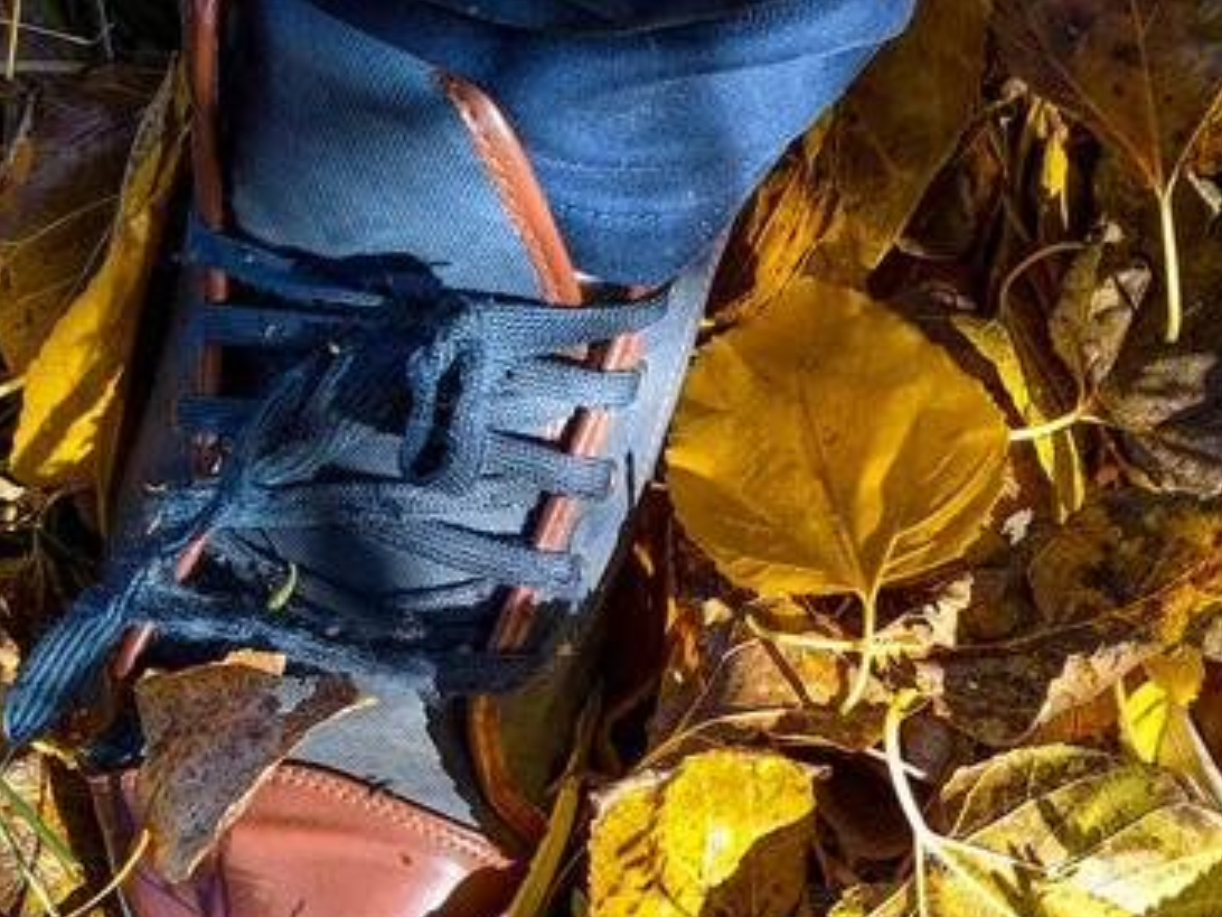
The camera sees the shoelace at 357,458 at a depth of 574 mm.
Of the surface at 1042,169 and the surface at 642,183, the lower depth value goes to the surface at 642,183.
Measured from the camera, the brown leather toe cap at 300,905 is 578 mm away.
